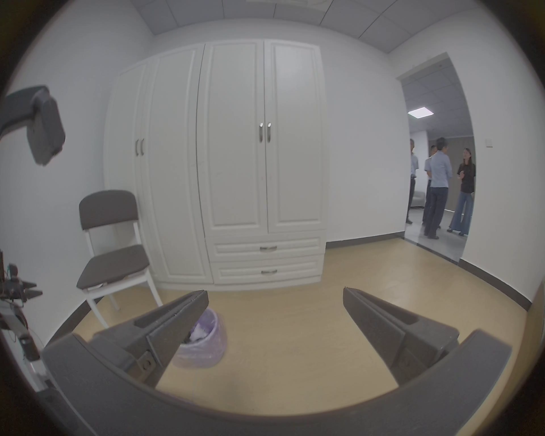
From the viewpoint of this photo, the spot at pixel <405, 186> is 159.0 centimeters away.
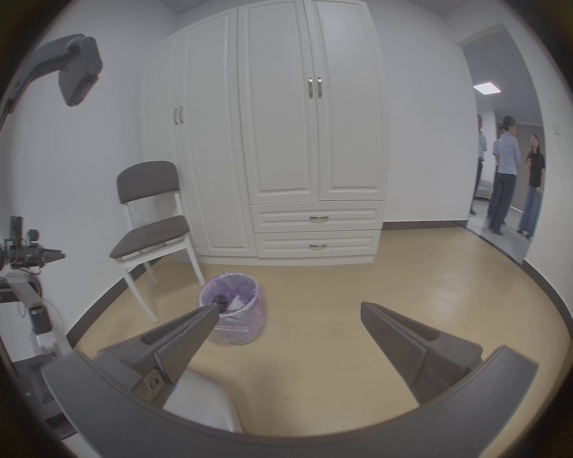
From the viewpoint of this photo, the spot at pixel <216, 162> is 79.5 centimeters away.
